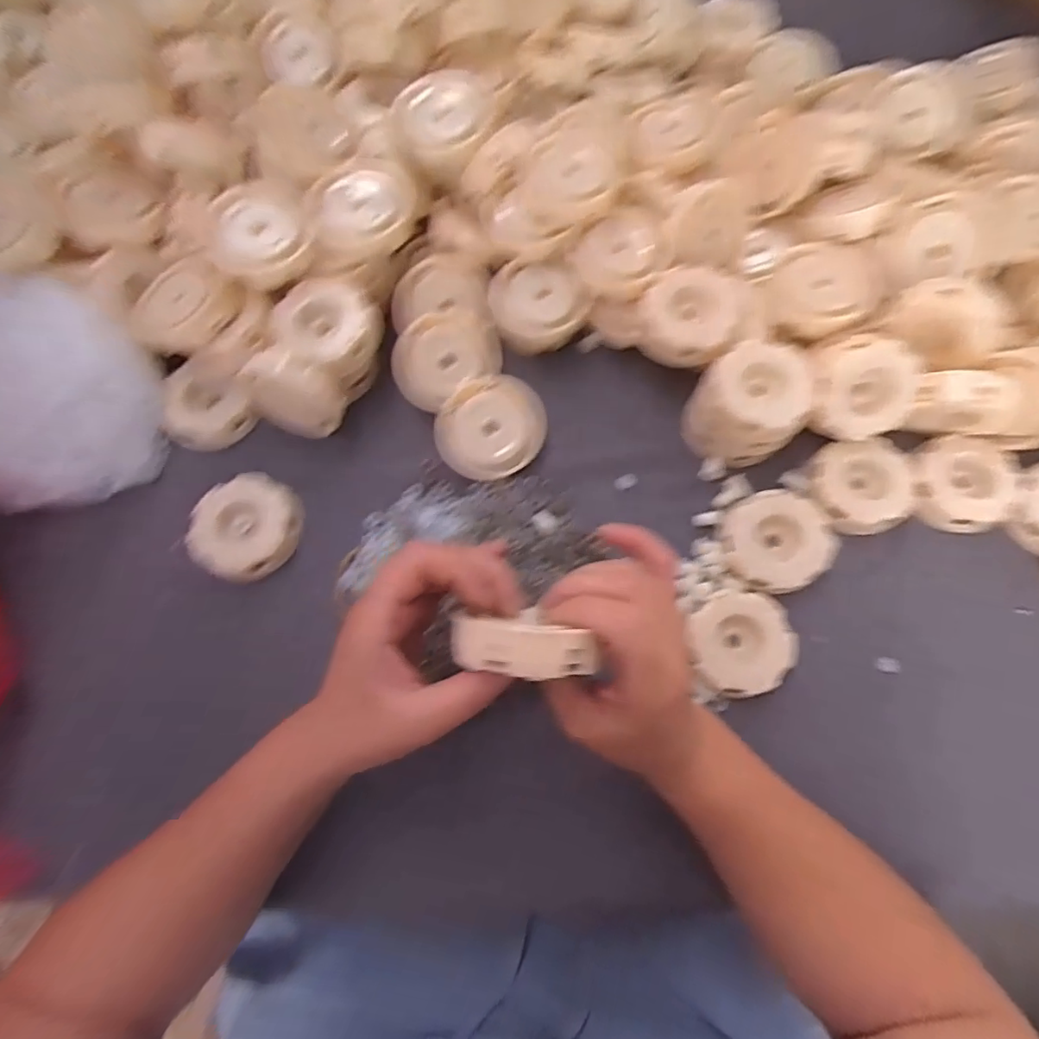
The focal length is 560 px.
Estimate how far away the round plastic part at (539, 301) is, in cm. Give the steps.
Edges: (488, 304), (591, 304)
Actual size ≈ 7.7 cm
Size in the image = 591 − 488 = 103 px
Depth = focal length × actual size ÷ size in the image = 560 × 7.7 ÷ 103 = 41.9 cm
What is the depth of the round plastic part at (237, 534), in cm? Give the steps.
Edges: (188, 527), (303, 527)
Actual size ≈ 7.9 cm
Size in the image = 303 − 188 = 115 px
Depth = focal length × actual size ÷ size in the image = 560 × 7.9 ÷ 115 = 38.5 cm
